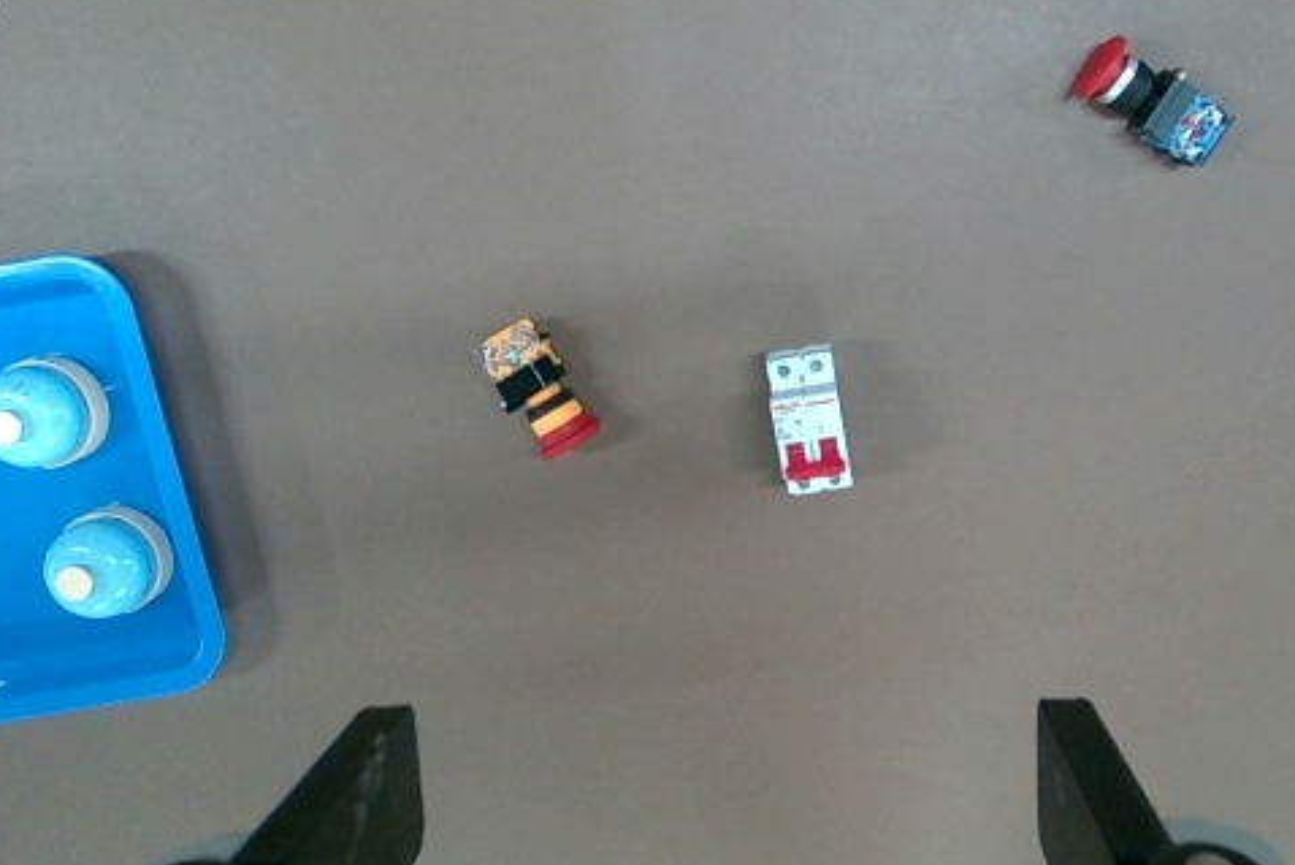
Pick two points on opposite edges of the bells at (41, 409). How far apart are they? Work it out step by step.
Actual span ≈ 6.1 cm
Opposite edges: (41, 359), (41, 467)
Apparent span = 467 - 359 = 108 px
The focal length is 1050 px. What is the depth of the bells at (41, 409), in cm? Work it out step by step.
Depth = focal length × actual span / apparent span = 1050 × 6.1 / 108 = 59.3 cm
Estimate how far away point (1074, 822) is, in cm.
12.8
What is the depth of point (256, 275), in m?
0.602
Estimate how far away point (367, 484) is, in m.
0.624
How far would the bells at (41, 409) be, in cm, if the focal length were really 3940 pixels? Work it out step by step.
Depth = focal length × actual span / apparent span = 3940 × 6.1 / 108 = 222.5 cm
